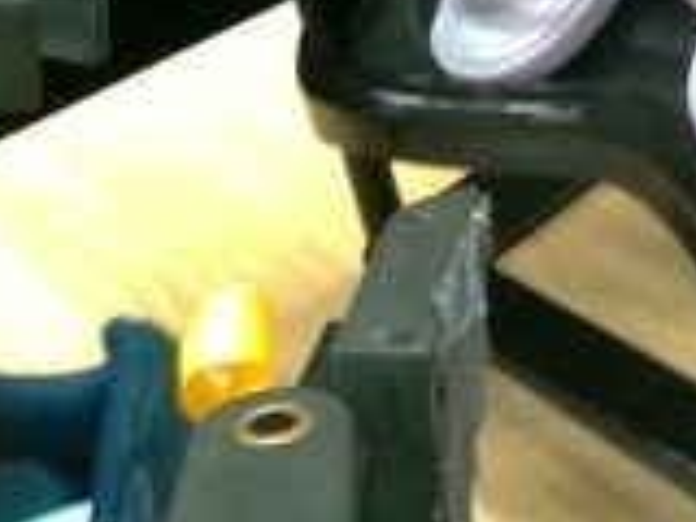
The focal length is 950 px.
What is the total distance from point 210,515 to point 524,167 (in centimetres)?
18.5

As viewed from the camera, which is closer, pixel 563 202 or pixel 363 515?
pixel 363 515

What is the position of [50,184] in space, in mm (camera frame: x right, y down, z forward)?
(-138, -37, 491)

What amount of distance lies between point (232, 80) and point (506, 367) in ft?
0.914

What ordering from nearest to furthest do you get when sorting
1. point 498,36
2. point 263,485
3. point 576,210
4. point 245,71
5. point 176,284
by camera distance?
point 263,485, point 498,36, point 576,210, point 176,284, point 245,71

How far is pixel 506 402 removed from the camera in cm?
30.5

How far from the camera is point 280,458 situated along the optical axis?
0.074m

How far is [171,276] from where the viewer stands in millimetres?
407

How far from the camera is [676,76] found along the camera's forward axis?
0.219m

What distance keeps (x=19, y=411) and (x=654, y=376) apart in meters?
0.172

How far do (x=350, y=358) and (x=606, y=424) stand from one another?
215 millimetres

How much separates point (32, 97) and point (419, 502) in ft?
0.533

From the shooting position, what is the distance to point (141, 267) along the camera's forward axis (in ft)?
1.373

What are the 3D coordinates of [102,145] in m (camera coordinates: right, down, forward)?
(-0.119, -0.058, 0.507)

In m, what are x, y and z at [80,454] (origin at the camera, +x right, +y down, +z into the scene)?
(-0.063, 0.047, 0.252)

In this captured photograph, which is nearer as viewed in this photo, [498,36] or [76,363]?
[498,36]

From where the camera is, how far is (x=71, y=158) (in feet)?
1.653

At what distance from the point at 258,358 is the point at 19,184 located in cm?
33.4

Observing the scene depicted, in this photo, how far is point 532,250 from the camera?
1.170 ft

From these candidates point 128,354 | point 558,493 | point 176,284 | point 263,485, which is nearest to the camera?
point 263,485

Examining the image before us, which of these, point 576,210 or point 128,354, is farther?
point 576,210

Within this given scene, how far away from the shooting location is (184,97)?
1.731 ft

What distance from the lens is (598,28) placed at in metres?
0.234
